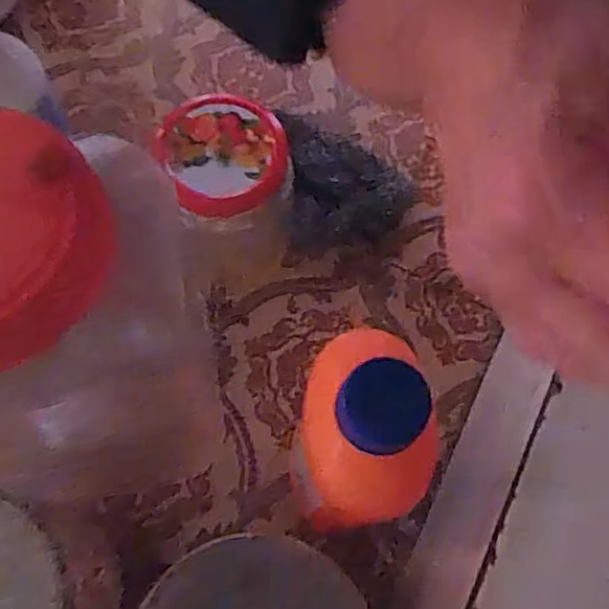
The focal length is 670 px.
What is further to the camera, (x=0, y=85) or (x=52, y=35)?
(x=52, y=35)

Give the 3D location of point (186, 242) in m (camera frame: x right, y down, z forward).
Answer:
(-0.080, -0.042, 0.454)

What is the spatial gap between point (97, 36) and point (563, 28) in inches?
17.62

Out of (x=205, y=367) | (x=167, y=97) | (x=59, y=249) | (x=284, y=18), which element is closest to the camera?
(x=284, y=18)

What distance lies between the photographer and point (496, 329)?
447 mm

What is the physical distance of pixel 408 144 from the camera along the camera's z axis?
497mm

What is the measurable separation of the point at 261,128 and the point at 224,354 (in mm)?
153

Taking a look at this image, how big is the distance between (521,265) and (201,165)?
0.707ft

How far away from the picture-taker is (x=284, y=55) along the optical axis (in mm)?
233

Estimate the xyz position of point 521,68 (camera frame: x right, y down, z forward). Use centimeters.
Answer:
(5.4, -5.8, 16.6)

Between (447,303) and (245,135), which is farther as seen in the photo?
(447,303)

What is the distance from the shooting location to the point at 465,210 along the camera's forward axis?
17.5 centimetres

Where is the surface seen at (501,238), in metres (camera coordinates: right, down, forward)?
(0.049, -0.017, 0.168)

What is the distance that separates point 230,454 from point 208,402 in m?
0.036

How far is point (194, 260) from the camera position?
455mm

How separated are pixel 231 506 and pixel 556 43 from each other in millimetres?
318

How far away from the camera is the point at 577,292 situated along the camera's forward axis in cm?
16.4

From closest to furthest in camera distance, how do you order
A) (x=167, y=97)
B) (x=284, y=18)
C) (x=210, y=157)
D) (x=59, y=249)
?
(x=284, y=18), (x=210, y=157), (x=59, y=249), (x=167, y=97)

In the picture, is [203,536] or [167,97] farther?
[167,97]

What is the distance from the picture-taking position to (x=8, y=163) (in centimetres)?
38.3

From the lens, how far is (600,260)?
15.6 centimetres

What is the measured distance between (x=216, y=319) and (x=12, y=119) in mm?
173

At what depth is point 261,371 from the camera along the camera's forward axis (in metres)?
0.433
